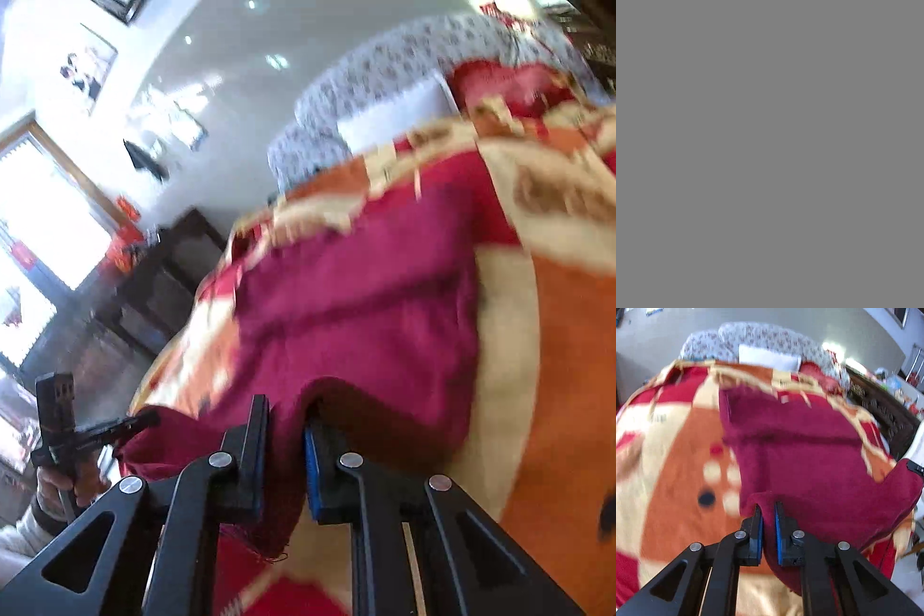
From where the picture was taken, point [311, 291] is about 38.5 cm away.
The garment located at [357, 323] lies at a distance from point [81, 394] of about 254.0 cm.
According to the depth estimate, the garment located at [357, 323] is 31.3 cm from the camera.
